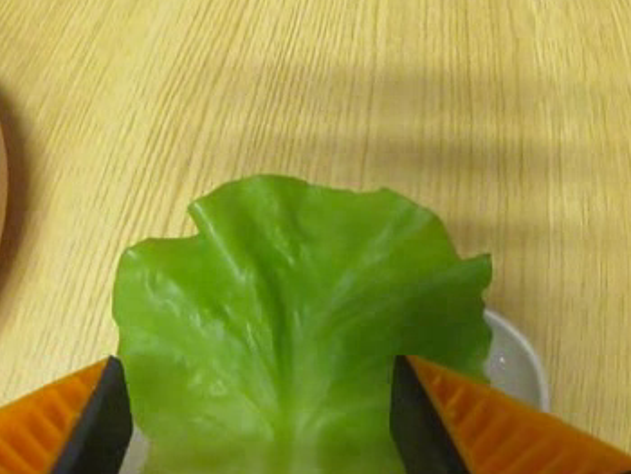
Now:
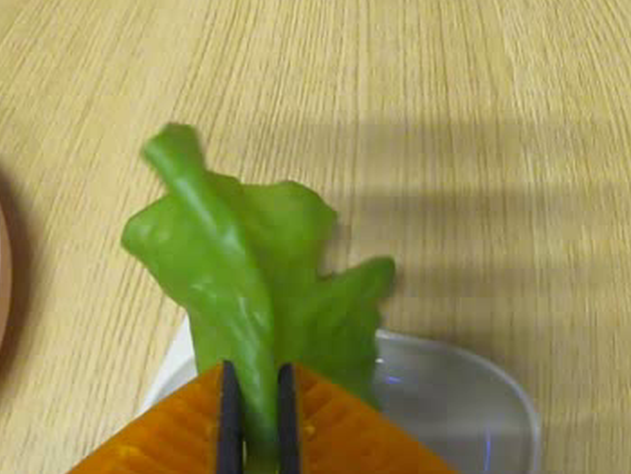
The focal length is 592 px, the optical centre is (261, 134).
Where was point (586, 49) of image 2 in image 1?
[608, 10]
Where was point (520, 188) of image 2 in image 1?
[537, 140]
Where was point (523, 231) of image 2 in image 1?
[539, 185]
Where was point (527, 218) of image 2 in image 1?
[543, 172]
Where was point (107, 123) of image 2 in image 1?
[116, 46]
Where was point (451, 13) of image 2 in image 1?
out of view
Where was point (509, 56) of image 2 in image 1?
[531, 9]
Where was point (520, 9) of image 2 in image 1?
out of view
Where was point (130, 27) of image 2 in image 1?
out of view
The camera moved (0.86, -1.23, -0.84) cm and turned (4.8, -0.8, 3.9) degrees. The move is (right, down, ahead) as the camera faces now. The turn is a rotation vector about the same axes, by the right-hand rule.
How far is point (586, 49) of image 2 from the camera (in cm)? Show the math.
Match in image 1: (608, 10)
Lens distortion: too large to triangulate
Depth by eye ≈ 27.6 cm
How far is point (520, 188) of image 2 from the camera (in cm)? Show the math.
Match in image 1: (537, 140)
Lens distortion: too large to triangulate
Depth by eye ≈ 23.5 cm
